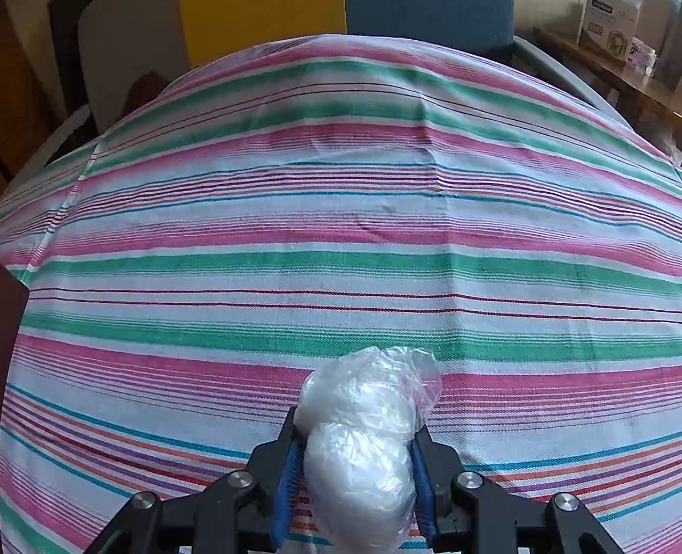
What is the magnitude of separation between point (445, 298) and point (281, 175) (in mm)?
133

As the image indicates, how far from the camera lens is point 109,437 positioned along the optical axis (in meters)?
0.12

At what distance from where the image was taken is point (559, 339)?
131 millimetres

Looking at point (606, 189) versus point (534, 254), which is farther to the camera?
point (606, 189)

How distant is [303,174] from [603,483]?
0.786 ft

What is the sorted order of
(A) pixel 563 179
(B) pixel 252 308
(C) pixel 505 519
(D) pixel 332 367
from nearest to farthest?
1. (C) pixel 505 519
2. (D) pixel 332 367
3. (B) pixel 252 308
4. (A) pixel 563 179

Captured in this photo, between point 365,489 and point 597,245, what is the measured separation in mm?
197

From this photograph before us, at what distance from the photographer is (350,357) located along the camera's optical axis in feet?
0.36

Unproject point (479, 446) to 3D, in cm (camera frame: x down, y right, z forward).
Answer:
(6.4, 5.4, 10.8)

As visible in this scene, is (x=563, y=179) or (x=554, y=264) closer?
(x=554, y=264)

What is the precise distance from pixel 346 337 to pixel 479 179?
0.14 metres

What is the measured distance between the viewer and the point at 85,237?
20.7cm

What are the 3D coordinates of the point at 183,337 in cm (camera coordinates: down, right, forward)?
(2.7, -7.8, 14.8)

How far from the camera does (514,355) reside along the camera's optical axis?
0.424 ft

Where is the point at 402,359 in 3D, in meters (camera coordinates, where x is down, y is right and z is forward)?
(0.028, 0.021, 0.108)

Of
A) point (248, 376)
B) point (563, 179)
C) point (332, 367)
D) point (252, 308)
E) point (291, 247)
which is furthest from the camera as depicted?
point (563, 179)

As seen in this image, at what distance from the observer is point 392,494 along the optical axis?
0.233ft

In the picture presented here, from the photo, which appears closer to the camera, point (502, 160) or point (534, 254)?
point (534, 254)

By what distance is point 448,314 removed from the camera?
144 mm

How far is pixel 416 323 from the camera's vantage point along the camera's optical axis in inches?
5.61

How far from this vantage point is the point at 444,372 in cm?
12.8

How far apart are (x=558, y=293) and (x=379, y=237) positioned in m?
0.10

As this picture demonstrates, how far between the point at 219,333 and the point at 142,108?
0.30m
